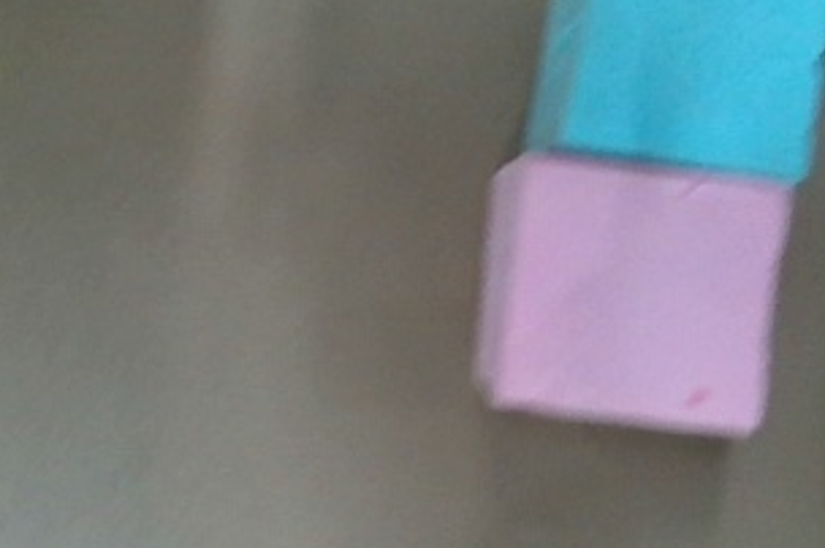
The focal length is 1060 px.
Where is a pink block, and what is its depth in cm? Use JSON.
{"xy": [628, 297], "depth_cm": 25.1}
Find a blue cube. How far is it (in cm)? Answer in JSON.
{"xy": [696, 12], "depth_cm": 24.7}
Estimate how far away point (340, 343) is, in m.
0.311
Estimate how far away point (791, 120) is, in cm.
24.7
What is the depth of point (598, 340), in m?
0.251
